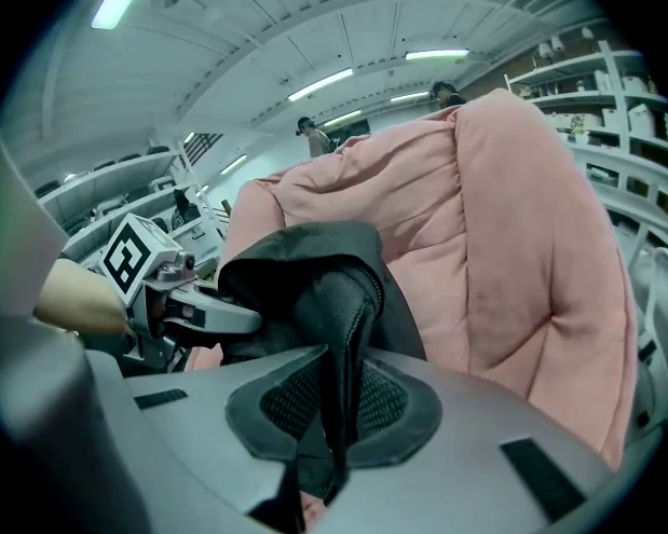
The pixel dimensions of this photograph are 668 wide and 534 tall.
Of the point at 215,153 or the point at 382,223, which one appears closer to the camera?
the point at 382,223

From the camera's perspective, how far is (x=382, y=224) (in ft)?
0.854

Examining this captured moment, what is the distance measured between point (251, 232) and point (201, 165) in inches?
225.72

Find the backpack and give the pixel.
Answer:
(338, 305)

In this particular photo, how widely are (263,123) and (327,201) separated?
4507 millimetres

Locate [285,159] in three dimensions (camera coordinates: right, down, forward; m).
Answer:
(-1.271, -2.826, 3.704)

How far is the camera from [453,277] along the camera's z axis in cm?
22.1

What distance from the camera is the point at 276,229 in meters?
0.367

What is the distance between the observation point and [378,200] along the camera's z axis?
24.9 centimetres

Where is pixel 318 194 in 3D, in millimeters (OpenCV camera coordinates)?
(-29, -140, 298)

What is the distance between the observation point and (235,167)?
12.879ft

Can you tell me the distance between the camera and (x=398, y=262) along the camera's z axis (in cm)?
27.1

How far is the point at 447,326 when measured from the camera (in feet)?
0.706

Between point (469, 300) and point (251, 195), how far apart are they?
20.00 inches

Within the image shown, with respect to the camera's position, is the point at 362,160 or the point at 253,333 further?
the point at 362,160

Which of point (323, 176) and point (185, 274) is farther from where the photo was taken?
point (323, 176)

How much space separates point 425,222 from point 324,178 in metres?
0.196

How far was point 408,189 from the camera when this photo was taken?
0.228 m
